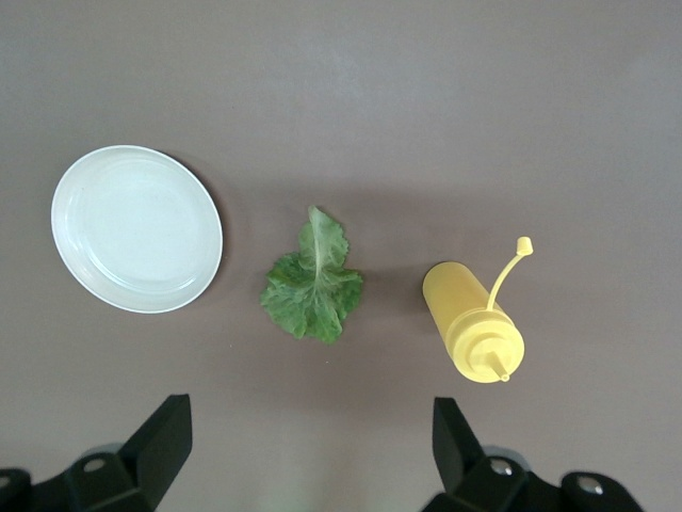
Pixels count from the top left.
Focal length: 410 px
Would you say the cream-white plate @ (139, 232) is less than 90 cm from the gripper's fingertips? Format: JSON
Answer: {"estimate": true}
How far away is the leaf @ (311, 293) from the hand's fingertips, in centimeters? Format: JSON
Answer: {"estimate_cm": 33.3}
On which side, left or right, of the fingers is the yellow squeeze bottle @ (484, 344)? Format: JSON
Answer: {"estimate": "right"}
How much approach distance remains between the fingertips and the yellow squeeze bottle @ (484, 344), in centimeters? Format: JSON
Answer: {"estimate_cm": 17.4}
